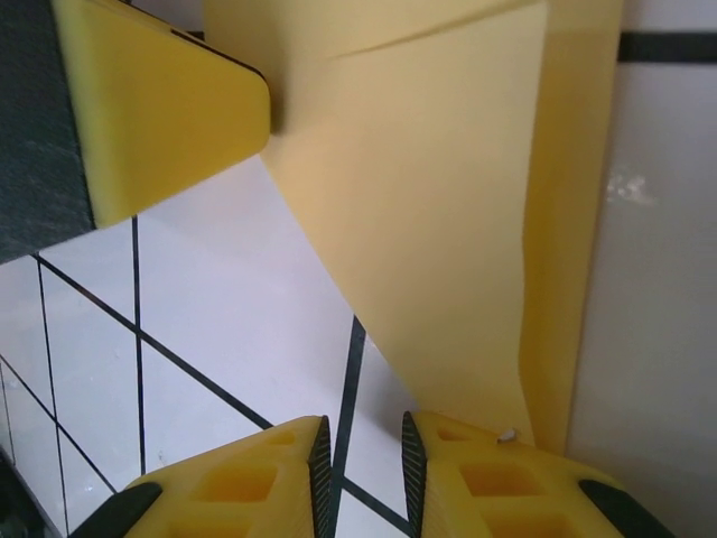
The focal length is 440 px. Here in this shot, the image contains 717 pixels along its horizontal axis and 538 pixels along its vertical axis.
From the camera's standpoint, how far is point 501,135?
7.3 cm

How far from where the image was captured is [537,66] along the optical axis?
0.067 metres

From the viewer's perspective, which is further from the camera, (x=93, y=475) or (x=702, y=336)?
(x=93, y=475)

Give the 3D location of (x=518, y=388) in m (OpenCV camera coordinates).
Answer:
(0.029, 0.020, 0.079)

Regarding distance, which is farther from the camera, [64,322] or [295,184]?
[64,322]

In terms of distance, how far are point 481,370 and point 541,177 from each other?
3.6 cm

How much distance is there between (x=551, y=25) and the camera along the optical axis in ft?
0.213

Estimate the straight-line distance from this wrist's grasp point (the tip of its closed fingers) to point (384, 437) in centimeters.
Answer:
0.9

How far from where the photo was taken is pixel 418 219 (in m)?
0.085

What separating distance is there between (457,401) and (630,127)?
55mm

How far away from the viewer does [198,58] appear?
7.7cm

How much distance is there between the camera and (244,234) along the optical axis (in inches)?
4.63

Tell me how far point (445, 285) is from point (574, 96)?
0.123 ft

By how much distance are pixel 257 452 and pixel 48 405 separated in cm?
25.1

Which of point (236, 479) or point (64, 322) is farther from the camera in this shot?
point (64, 322)

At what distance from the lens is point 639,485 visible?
0.070m

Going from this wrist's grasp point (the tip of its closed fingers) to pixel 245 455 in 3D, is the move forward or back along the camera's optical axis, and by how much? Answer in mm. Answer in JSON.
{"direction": "back", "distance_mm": 22}

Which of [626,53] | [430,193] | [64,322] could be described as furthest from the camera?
[64,322]

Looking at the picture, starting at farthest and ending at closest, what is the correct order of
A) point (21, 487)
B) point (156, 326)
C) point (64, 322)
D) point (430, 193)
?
point (21, 487)
point (64, 322)
point (156, 326)
point (430, 193)

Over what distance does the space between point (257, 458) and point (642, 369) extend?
61 mm

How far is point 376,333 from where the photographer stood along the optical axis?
9.6 centimetres

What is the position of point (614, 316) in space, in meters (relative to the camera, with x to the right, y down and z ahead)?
(0.039, 0.007, 0.067)

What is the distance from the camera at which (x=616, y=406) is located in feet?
0.228

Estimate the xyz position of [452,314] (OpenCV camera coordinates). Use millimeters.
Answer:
(18, 8, 84)

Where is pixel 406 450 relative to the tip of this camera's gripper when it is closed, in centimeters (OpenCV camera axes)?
(0.8, 0.2, -0.1)

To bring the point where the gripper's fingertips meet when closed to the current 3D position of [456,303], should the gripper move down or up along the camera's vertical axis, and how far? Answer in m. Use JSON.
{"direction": "up", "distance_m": 0.029}
